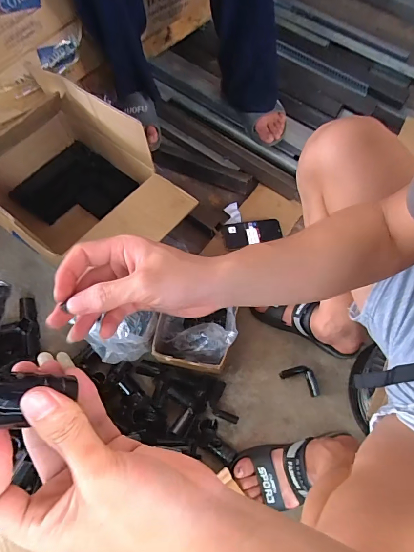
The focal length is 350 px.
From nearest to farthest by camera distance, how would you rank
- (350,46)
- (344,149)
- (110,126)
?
(344,149) < (110,126) < (350,46)

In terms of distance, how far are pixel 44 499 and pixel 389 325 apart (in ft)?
1.61

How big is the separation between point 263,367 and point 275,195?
441 millimetres

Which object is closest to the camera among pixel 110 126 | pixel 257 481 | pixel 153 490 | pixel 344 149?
pixel 153 490

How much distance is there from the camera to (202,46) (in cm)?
111.3

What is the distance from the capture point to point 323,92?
97.8cm

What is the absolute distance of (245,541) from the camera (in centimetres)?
19.7

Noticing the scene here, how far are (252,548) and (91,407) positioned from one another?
0.13 meters

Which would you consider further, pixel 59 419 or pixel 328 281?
pixel 328 281

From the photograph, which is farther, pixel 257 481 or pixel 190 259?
pixel 257 481

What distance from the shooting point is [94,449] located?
0.19m

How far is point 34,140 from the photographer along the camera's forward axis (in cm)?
102.9

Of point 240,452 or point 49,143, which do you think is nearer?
point 240,452

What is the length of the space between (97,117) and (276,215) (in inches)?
18.38

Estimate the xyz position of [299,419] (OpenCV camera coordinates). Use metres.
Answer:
(0.188, 0.293, 0.700)

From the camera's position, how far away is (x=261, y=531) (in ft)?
0.68

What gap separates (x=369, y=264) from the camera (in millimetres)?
375

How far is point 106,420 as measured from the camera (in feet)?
0.80

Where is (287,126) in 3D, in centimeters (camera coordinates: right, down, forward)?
(20.6, -37.6, 89.2)

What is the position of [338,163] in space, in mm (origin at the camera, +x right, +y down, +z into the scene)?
(169, -143, 449)

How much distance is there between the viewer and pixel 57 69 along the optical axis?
82.5 cm

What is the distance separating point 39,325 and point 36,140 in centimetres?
55.2

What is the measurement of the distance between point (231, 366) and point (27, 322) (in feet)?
1.49
